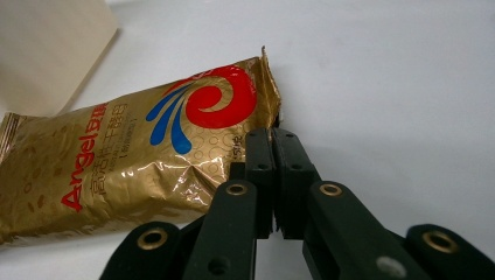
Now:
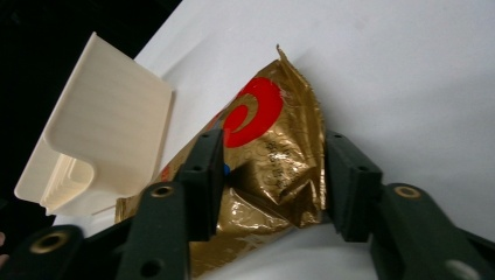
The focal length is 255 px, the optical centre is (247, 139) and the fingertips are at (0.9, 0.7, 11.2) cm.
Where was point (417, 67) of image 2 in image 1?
[350, 113]
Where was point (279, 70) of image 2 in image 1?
[257, 69]
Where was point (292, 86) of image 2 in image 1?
[265, 92]
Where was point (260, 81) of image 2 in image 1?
[240, 71]
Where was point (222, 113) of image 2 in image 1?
[188, 83]
